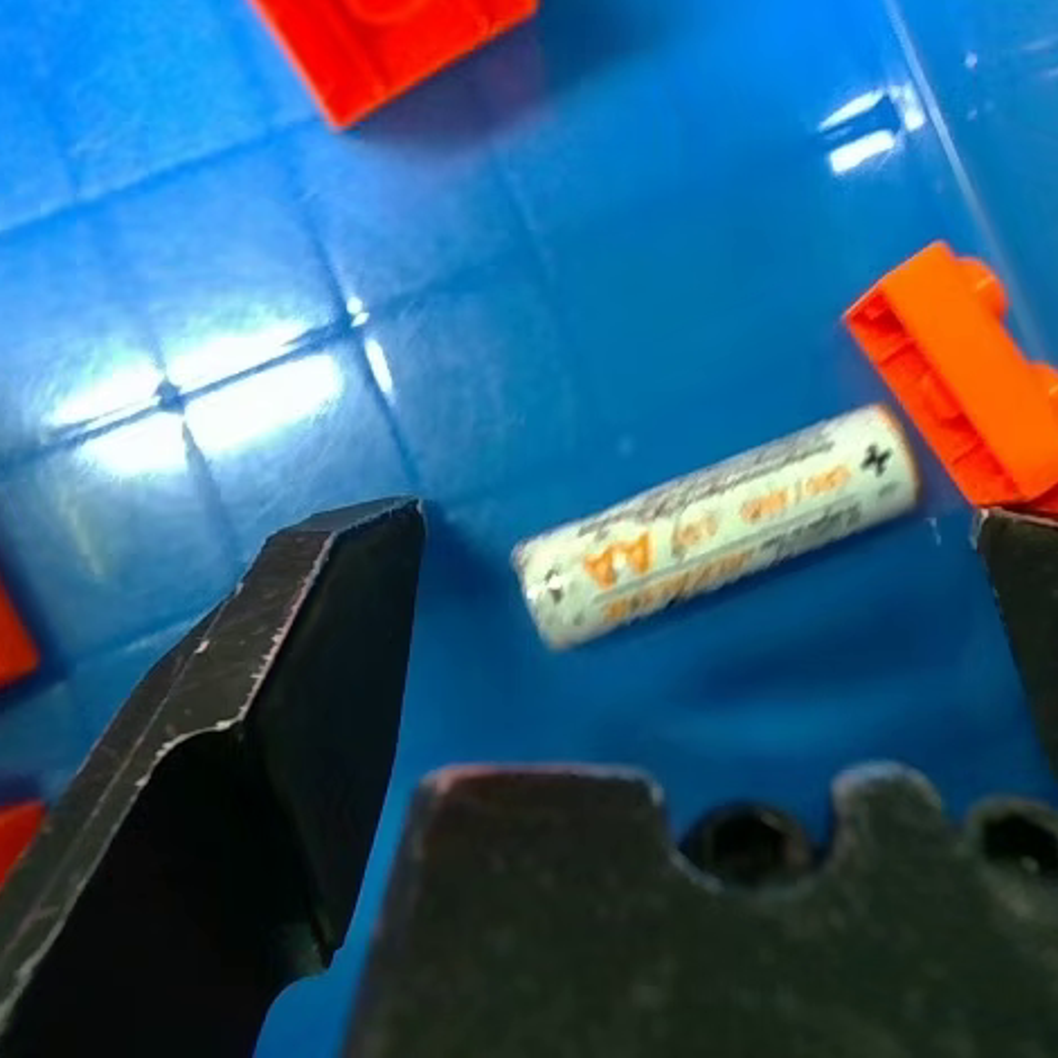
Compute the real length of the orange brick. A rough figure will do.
approx. 3cm
